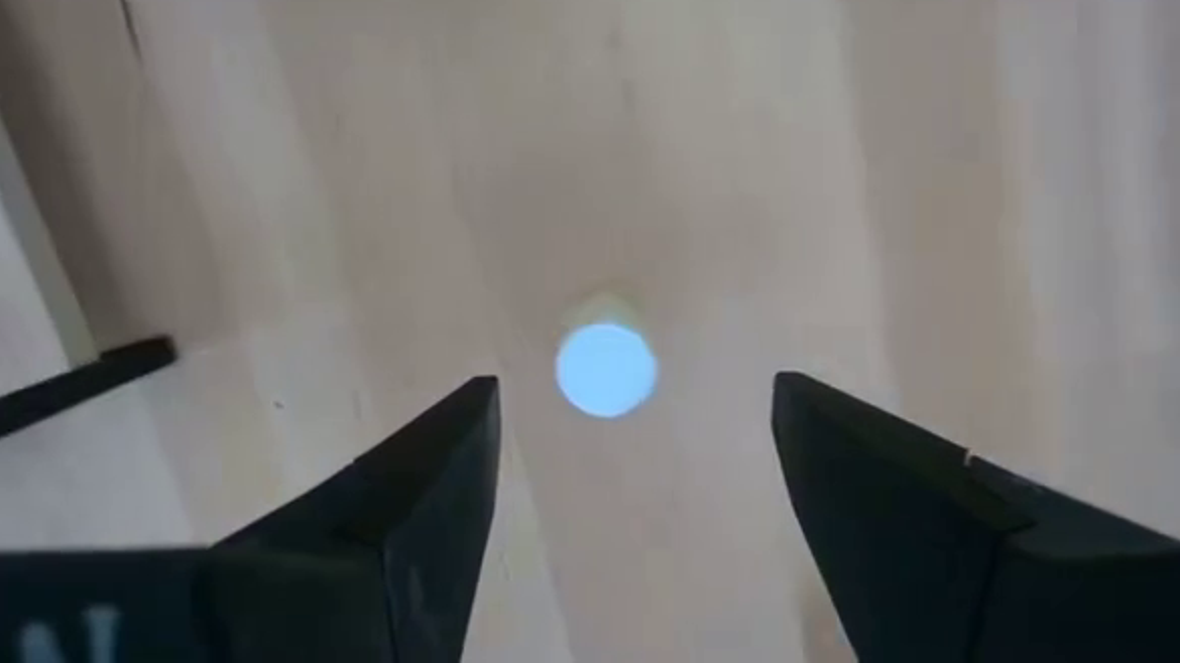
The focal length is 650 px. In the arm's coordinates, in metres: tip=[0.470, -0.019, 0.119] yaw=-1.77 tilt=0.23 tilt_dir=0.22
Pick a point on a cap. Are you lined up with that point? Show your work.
Cap: at (608, 369)
Going straight down, the gripper lands at: (638, 325)
Gap right in the image ≈ -0.008 m
Gap up in the image ≈ -0.012 m
Image right, in the arm's axes = (cos(yaw), sin(yaw)) = (cos(-1.77), sin(-1.77)) = (-0.198, -0.980)
Image up, in the arm's axes = (-sin(yaw), cos(yaw)) = (0.980, -0.198)
Move = gap right * image right + gap up * image up = -0.008 * (-0.198, -0.980) + (-0.012) * (0.980, -0.198) = (-0.010, 0.010) m
New position = tip + move = (0.470, -0.019) + (-0.010, 0.010) = (0.460, -0.009) m
Length of the move = sqrt((-0.010)^2 + 0.010^2) = 0.014 m
Lined up (within 0.02 m)? 0.014 < 0.02, so yes
